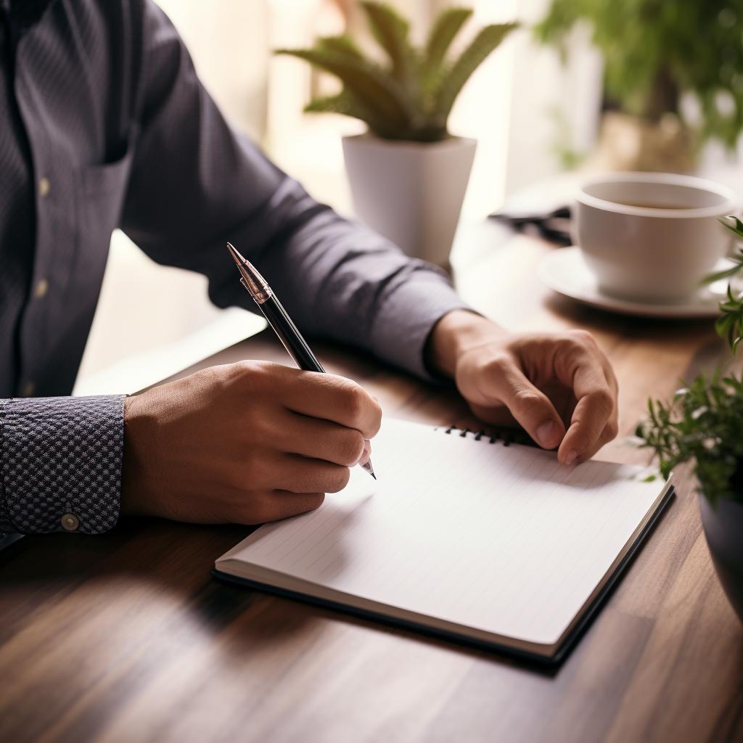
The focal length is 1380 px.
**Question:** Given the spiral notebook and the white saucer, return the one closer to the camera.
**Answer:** the spiral notebook

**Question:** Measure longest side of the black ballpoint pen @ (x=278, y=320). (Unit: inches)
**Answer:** around 5.1 in

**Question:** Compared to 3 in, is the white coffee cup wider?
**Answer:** yes

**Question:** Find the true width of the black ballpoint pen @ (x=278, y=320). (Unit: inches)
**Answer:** around 0.4 in

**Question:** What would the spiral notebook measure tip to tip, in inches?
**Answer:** around 7.4 in

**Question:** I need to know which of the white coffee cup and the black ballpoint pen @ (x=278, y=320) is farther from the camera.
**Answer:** the white coffee cup

